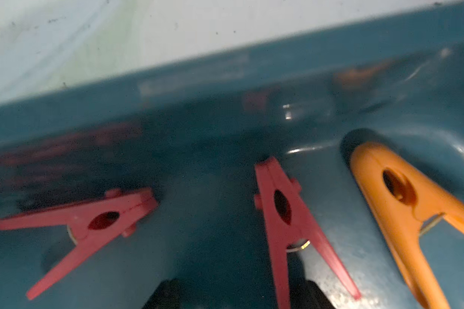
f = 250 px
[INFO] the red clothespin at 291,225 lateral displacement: Right by 0.019 meters
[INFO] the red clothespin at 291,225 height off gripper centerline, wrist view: Up by 0.022 meters
